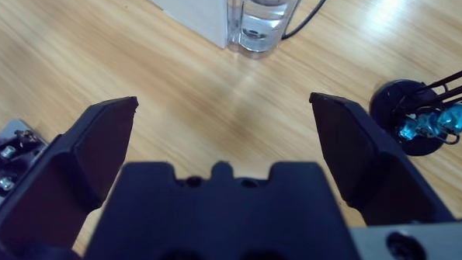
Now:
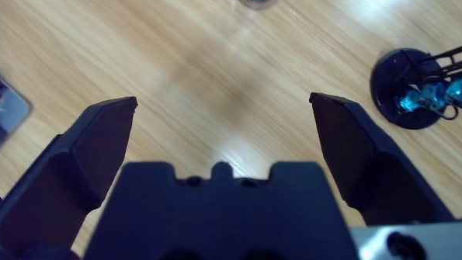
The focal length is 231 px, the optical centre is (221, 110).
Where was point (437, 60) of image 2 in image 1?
[432, 89]
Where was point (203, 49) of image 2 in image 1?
[212, 97]
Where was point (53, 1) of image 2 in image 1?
[84, 68]
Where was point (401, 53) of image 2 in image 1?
[394, 86]
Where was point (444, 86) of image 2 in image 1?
[436, 115]
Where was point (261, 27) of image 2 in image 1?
[262, 74]
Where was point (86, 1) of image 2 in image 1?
[112, 66]
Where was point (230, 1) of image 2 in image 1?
[233, 55]
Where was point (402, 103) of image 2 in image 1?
[402, 132]
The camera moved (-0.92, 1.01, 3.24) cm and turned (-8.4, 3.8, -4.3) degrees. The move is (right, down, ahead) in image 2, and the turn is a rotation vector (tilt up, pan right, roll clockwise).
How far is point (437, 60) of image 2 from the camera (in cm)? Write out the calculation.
In image 1: (432, 89)
Lens distortion: small
Without the rotation = (432, 89) rotated by (8.4, -3.8, 4.3) degrees = (411, 71)
Disparity in x = 411 - 437 = -26 px
Pixels from centre = 411 - 221 = 190 px
Depth = (focal length · move right - pixels from centre · move ahead) / disparity = (231 · (-0.92) - 190 · 3.24) / (-26) = (-212.52 - 615.6) / (-26) = -828.12 / (-26) = 31.9 cm
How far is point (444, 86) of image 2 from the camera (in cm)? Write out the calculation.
In image 1: (436, 115)
Lens distortion: small
Without the rotation = (436, 115) rotated by (8.4, -3.8, 4.3) degrees = (410, 96)
Disparity in x = 410 - 444 = -34 px
Pixels from centre = 410 - 221 = 189 px
Depth = (focal length · move right - pixels from centre · move ahead) / disparity = (231 · (-0.92) - 189 · 3.24) / (-34) = (-212.52 - 612.36) / (-34) = -824.88 / (-34) = 24.3 cm
